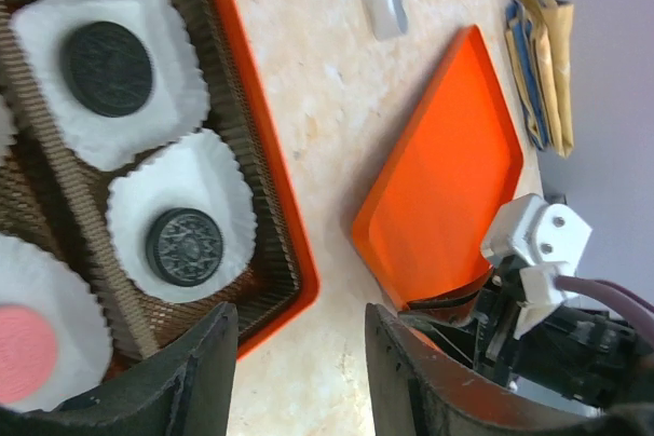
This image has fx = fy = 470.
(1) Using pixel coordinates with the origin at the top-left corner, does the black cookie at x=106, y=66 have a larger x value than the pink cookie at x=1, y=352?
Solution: Yes.
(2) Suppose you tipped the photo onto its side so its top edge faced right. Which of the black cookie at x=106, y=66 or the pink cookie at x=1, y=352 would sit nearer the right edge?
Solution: The black cookie.
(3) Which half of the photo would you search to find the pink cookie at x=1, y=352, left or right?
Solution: Left.
